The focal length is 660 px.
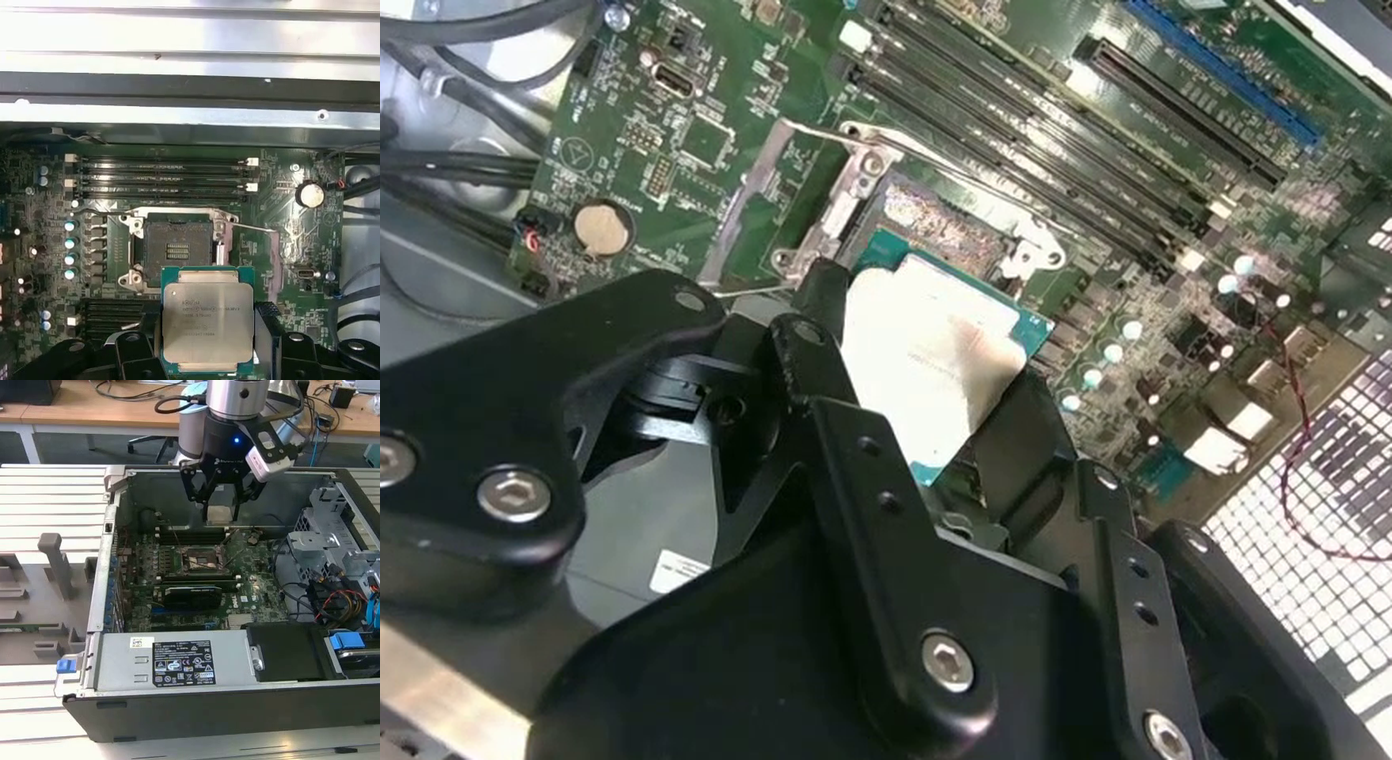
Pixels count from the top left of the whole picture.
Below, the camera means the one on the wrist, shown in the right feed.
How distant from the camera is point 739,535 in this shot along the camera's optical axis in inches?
3.83

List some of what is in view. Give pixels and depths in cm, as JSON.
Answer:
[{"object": "cpu", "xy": [930, 356], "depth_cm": 14.4}, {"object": "socket", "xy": [956, 234], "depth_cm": 25.9}]

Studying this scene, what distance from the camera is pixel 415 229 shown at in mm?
258

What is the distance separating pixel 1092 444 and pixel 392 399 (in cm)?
29.2

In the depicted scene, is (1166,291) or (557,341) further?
(1166,291)

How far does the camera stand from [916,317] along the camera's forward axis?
13.9 cm

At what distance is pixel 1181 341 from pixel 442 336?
0.29m

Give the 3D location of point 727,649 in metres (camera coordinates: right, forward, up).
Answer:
(-0.015, 0.061, -0.025)

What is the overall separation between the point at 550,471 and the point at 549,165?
0.732 feet

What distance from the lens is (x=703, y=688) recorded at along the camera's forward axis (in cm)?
5.7

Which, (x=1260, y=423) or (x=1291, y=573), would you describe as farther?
(x=1260, y=423)

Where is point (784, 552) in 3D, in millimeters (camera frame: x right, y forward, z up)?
(-12, 75, -20)

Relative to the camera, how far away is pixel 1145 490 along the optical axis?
1.061 feet

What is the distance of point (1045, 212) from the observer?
0.847 ft

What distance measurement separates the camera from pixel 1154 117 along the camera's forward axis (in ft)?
0.79

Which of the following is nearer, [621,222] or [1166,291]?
[621,222]

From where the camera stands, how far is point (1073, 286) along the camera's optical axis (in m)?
0.27

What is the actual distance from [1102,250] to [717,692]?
246mm
